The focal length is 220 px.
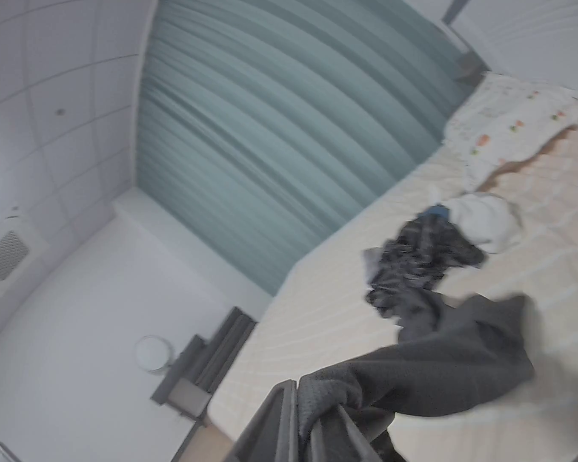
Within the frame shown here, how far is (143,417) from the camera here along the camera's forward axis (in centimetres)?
187.2

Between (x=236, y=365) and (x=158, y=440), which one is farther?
(x=158, y=440)

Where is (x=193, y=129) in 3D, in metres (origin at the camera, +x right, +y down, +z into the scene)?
(-0.957, -1.043, 2.076)

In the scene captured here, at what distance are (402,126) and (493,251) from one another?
4.167 feet

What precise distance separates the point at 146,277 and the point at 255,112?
2.676 m

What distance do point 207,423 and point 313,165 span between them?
3.182 metres

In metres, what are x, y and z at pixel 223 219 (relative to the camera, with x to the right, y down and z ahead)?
(-0.810, -0.158, 2.691)

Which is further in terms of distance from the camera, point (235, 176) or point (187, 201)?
point (187, 201)

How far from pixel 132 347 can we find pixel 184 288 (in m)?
1.137

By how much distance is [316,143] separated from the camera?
1.679 metres

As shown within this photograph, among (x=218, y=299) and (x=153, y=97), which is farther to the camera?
(x=218, y=299)

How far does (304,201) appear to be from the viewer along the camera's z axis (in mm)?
2035

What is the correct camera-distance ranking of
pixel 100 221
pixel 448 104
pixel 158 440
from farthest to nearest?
pixel 100 221 > pixel 158 440 > pixel 448 104

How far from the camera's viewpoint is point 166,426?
6.328 feet

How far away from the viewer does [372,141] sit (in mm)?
1489

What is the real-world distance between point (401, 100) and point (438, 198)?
1075 mm

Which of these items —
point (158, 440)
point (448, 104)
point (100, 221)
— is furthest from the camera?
point (100, 221)

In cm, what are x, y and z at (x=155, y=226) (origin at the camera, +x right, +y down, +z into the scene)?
(-196.0, -11.5, 297.2)

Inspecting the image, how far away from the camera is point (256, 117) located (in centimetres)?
175.1

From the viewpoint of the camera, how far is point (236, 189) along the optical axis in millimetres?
2309

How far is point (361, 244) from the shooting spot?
1.064 m

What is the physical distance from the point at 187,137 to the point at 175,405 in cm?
309.6

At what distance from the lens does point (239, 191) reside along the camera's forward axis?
90.62 inches
